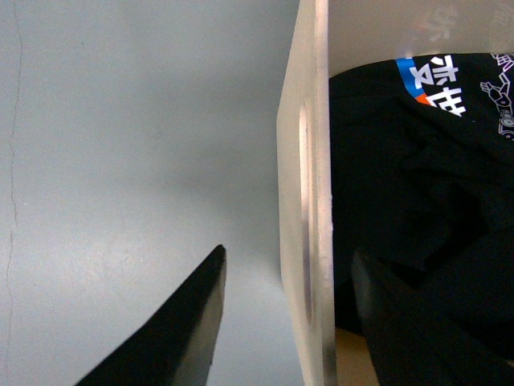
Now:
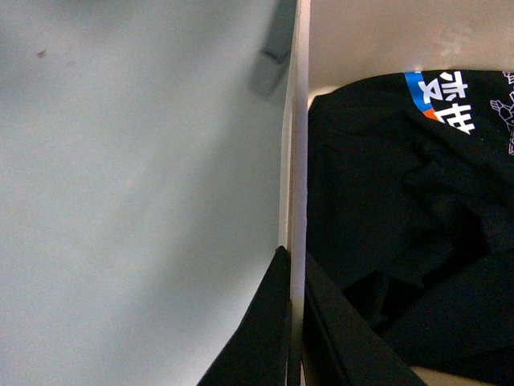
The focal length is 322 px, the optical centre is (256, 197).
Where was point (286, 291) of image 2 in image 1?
on the gripper
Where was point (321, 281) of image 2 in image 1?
on the gripper
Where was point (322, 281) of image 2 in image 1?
on the gripper
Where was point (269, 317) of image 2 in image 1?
on the gripper
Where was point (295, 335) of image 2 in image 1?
on the gripper
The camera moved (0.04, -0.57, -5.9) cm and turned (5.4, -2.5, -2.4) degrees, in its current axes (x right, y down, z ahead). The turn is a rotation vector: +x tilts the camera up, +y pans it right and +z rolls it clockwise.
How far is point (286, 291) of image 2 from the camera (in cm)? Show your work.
Same point in image 1: it moves with the camera, so can't triangulate
Depth ~ 7.6 cm
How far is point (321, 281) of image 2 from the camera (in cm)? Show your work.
Same point in image 1: it moves with the camera, so can't triangulate
Depth ~ 7.9 cm
